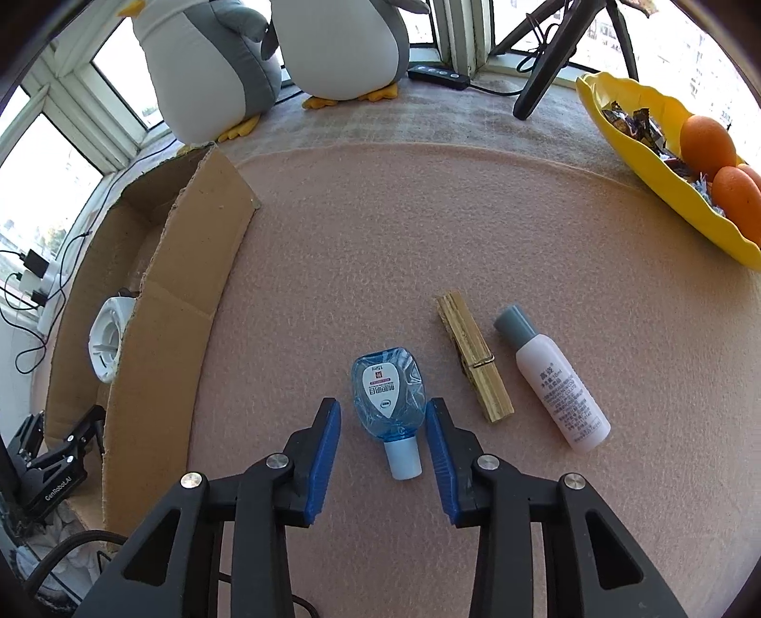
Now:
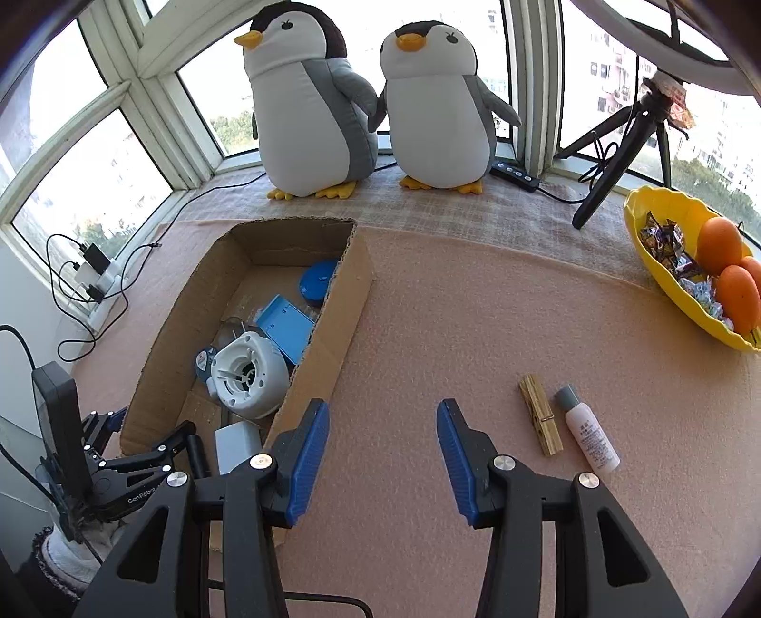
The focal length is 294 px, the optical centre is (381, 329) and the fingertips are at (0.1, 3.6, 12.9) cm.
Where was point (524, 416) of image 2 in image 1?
[450, 360]
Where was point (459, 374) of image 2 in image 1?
[349, 306]
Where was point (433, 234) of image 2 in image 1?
[331, 145]
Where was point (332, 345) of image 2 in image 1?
[185, 291]
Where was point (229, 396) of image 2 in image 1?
[104, 369]
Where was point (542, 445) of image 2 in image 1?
[479, 404]
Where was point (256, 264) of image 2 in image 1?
[155, 224]
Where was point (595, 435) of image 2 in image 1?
[567, 388]
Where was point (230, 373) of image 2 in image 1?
[105, 346]
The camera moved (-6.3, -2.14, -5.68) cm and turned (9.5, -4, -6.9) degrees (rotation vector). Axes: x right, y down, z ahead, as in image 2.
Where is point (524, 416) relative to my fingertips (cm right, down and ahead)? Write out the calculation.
In image 1: (450, 360)
Lens distortion: too large to triangulate
Depth: about 18.1 cm
Right of the camera: about 10.0 cm
Down from the camera: about 6.1 cm
From the fingertips = (right, down, depth) - fingertips = (10.0, 6.1, 18.1) - (0.1, 3.6, 12.9) = (9.9, 2.5, 5.2) cm
Between the fingers? no
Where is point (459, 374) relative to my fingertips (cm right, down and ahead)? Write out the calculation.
In image 1: (349, 306)
Lens distortion: small
Corrected for the turn = (349, 306) rotated by (-9.5, 4, 6.9) degrees = (370, 352)
Parallax in x = 370 - 459 = -89 px
Pixels from centre = 370 - 381 = -11 px
Depth = (focal length * move right - pixels from centre * move ahead) / parallax = (294 * (-6.3) - (-11) * (-5.68)) / (-89) = (-1852.2 - 62.48) / (-89) = -1914.68 / (-89) = 21.5 cm
Right of the camera: about 5.9 cm
Down from the camera: about 3.4 cm
From the fingertips = (right, down, depth) - fingertips = (5.9, 3.4, 21.5) - (0.1, 3.6, 12.9) = (5.8, -0.2, 8.6) cm
Between the fingers? no
